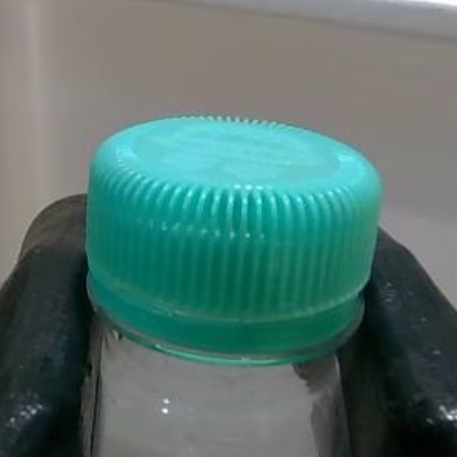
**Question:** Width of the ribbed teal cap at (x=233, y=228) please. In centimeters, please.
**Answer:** 3.0 cm

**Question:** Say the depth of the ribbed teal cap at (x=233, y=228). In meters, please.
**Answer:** 0.058 m

